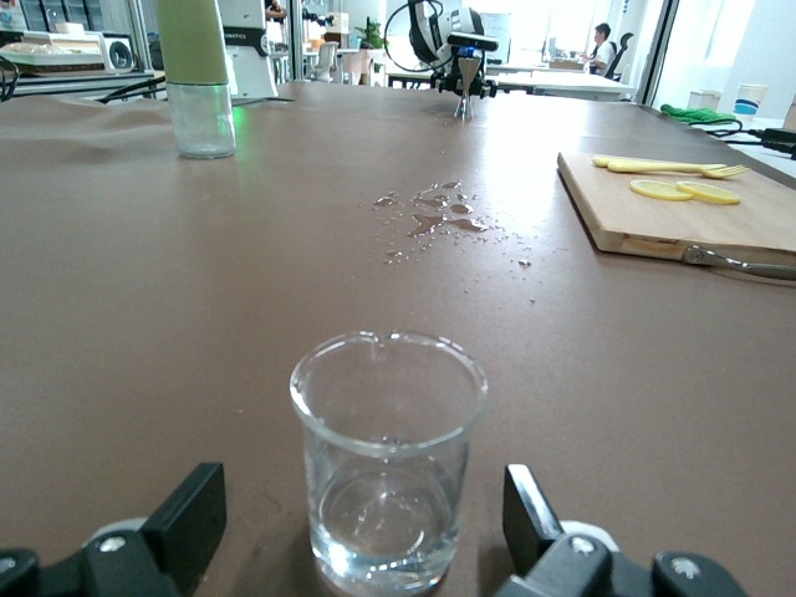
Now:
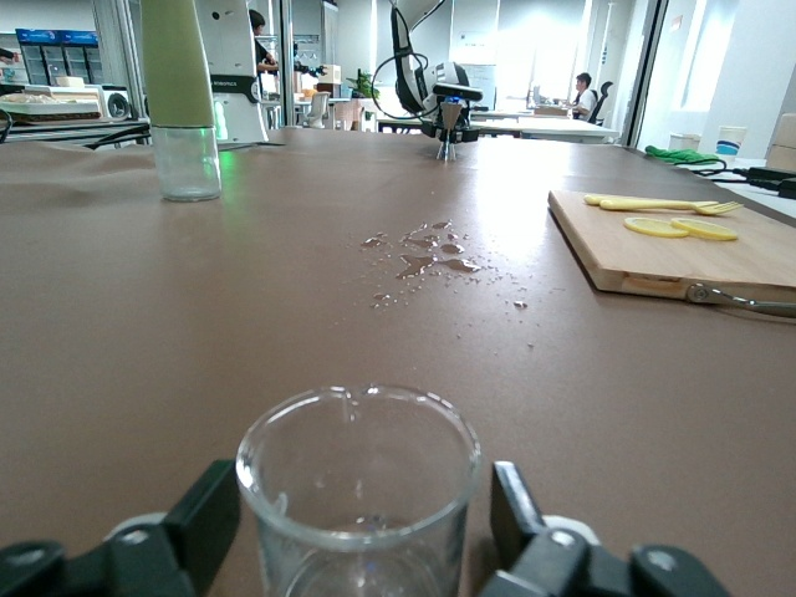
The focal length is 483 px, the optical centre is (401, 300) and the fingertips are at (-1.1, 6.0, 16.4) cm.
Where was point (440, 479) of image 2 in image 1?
[452, 411]
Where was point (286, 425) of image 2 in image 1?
[326, 363]
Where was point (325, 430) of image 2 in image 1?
[356, 368]
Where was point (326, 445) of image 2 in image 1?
[357, 381]
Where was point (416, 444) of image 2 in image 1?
[428, 380]
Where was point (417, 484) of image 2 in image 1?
[431, 414]
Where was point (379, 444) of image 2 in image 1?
[401, 381]
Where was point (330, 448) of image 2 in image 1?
[360, 383]
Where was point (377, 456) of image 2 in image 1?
[399, 391]
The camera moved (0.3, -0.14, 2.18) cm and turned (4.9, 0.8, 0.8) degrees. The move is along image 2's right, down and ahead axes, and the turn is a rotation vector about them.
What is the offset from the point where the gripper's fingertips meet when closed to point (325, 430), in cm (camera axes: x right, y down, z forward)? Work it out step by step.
Same point in image 1: (356, 368)
Lens distortion: small, but the parallax is too slight for a reliable depth
Depth by eye ≈ 15.7 cm
Right of the camera = (x - centre x) · depth / focal length = (325 - 401) · 15.7 / 483 = -2.5 cm
Down from the camera = (y - centre y) · depth / focal length = (430 - 300) · 15.7 / 483 = 4.2 cm
Offset = (right, down, depth) - fingertips = (-2.5, 4.2, 15.7) - (-1.1, 6.0, 16.4) = (-1.4, -1.8, -0.7) cm
Between the fingers? no
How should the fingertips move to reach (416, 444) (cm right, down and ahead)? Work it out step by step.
Same point in image 1: (428, 380)
Lens distortion: small
With the camera's turn undone = (428, 380) rotated by (-4.9, -0.8, -0.8) degrees = (423, 423)
Parallax in y = 423 - 444 = -21 px
Pixels from centre = 423 - 300 = 123 px
Depth = (focal length · move down - pixels from centre · move ahead) / parallax = (483 · (-0.14) - 123 · 2.18) / (-21) = (-67.62 - 268.14) / (-21) = -335.76 / (-21) = 16.0 cm
Right of the camera = (x - centre x) · depth / focal length = (416 - 401) · 16.0 / 483 = 0.5 cm
Down from the camera = (y - centre y) · depth / focal length = (444 - 300) · 16.0 / 483 = 4.8 cm
Offset = (right, down, depth) - fingertips = (0.5, 4.8, 16.0) - (-1.1, 6.0, 16.4) = (1.6, -1.2, -0.4) cm
Between the fingers? maybe
